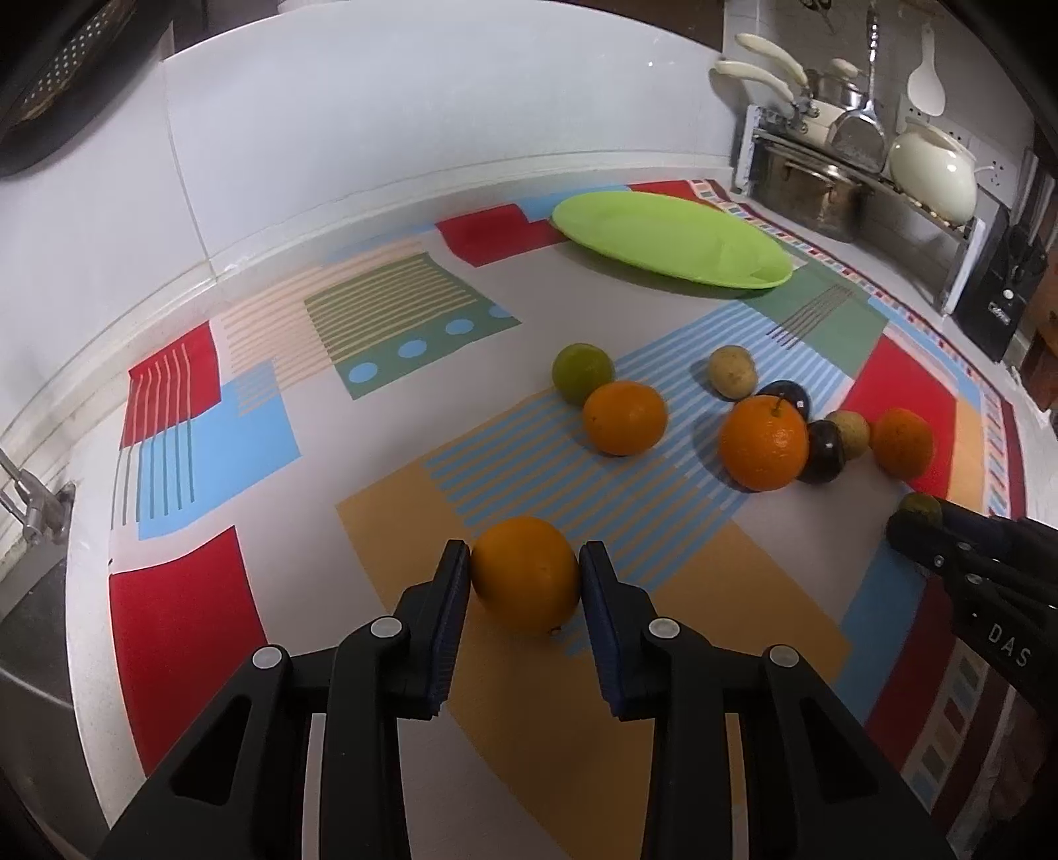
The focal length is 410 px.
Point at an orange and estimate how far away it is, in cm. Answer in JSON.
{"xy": [526, 576], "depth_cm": 10.2}
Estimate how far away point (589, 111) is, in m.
0.312
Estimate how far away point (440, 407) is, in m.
0.185
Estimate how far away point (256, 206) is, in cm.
21.5
